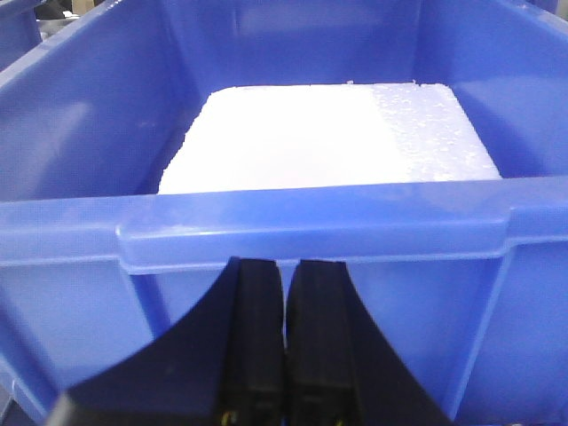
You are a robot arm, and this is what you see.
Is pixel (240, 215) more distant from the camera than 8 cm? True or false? true
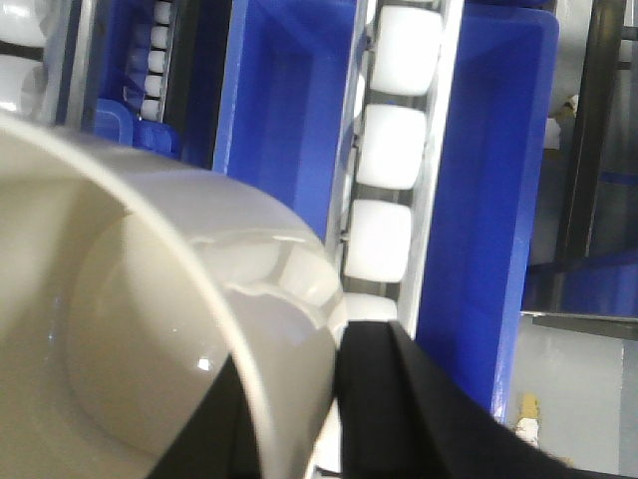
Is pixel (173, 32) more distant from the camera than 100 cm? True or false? false
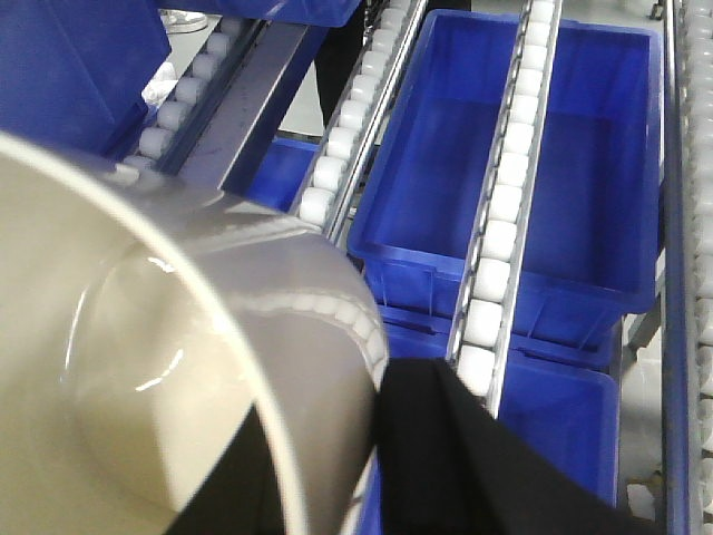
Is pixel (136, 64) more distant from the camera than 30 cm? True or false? true
